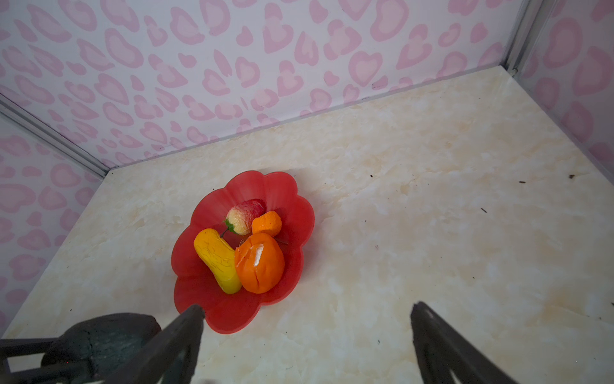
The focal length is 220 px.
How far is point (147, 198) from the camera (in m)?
0.570
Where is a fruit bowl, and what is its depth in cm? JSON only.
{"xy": [231, 311], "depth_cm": 30.5}
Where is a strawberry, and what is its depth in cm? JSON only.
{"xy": [250, 210], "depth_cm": 38.7}
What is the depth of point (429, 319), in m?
0.080
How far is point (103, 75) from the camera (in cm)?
51.2
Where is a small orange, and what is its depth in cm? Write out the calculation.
Position in the image: (259, 256)
Endpoints: (247, 239), (271, 287)
Span in pixels = √((271 − 247)² + (287 − 239)²) = 54 px
Physical span ≈ 7.3 cm
Depth = focal length × physical span ÷ span in pixels = 220 × 7.3 ÷ 54 = 29.7 cm
